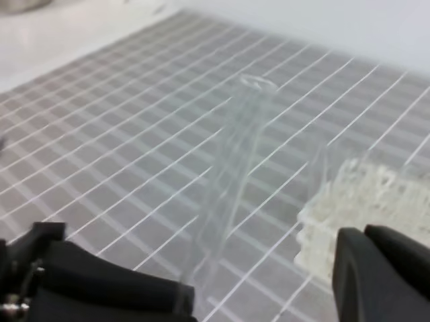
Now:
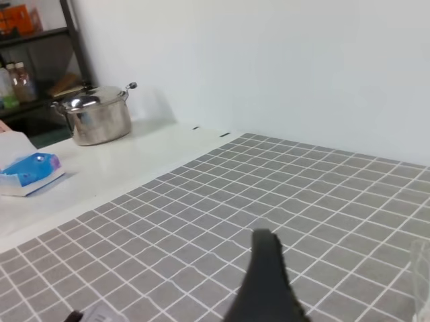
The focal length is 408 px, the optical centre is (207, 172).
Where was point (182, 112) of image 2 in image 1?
out of view
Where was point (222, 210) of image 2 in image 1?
[147, 95]
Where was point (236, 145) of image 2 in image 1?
[169, 22]
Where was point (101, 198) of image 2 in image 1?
[18, 76]
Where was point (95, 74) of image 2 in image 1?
out of view
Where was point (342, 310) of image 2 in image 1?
[248, 194]
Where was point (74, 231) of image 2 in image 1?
out of view
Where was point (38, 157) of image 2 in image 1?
out of view
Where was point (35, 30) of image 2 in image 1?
out of view
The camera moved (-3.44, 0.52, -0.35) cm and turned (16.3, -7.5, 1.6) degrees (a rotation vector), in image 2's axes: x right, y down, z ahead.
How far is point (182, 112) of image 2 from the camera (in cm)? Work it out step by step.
Match in image 1: out of view, so can't triangulate
Estimated depth ≈ 129.9 cm
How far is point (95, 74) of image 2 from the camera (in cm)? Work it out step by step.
Match in image 1: out of view, so can't triangulate
Estimated depth ≈ 170.5 cm
